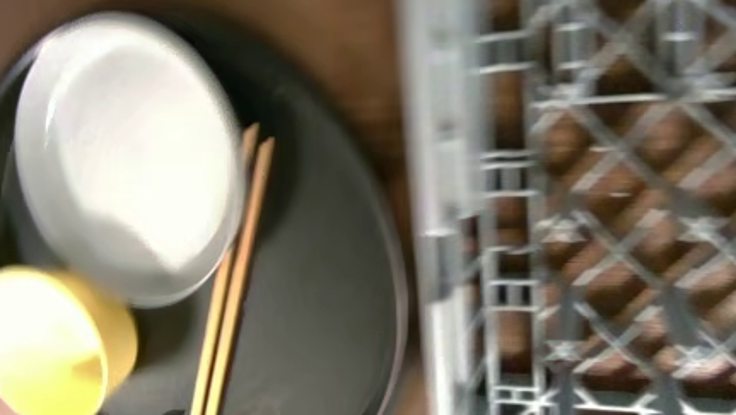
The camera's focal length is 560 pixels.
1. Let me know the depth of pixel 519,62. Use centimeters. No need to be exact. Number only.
30
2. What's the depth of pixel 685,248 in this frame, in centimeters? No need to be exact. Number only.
29
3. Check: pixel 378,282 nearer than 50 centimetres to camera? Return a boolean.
True
